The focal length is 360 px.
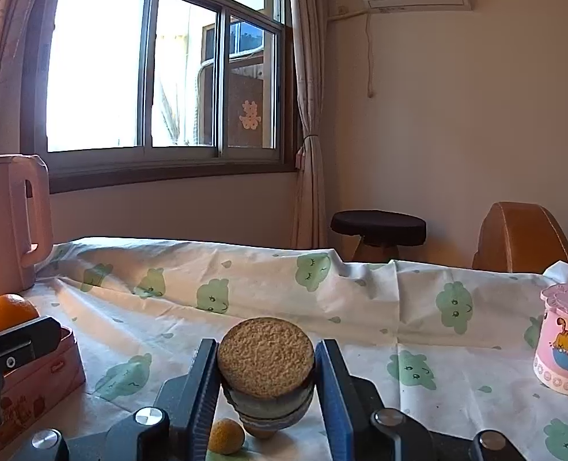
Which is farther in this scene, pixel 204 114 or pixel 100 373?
pixel 204 114

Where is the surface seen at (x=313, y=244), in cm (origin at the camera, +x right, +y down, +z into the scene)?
(20.2, 9.9, 245.0)

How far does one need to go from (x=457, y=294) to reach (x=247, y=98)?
208.0cm

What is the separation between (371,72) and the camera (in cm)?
237.7

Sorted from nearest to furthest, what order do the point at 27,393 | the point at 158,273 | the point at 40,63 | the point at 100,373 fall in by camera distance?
1. the point at 27,393
2. the point at 100,373
3. the point at 158,273
4. the point at 40,63

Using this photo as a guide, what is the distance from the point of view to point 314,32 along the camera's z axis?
2.212 meters

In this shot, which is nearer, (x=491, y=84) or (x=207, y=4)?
(x=207, y=4)

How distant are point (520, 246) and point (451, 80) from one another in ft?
5.012

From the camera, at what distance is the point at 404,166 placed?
2.369 metres

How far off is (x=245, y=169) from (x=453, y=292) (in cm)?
177.0

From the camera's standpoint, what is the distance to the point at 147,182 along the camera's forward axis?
1.479 m

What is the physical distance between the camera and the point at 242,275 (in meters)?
0.431

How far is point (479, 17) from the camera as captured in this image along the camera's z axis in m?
1.859

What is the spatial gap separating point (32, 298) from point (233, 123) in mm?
1832

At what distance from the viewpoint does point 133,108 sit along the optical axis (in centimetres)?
146.8

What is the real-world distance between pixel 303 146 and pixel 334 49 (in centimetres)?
88.5

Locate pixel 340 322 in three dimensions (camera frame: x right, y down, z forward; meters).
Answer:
(0.062, 0.099, 0.373)

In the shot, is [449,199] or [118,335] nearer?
[118,335]

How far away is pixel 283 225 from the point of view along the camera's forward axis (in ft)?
7.915

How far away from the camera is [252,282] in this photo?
0.423 m

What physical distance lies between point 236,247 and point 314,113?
81.43 inches

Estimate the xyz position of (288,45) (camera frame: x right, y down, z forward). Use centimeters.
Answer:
(4.9, -131.4, 227.0)

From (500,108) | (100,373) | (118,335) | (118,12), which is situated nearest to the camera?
(100,373)
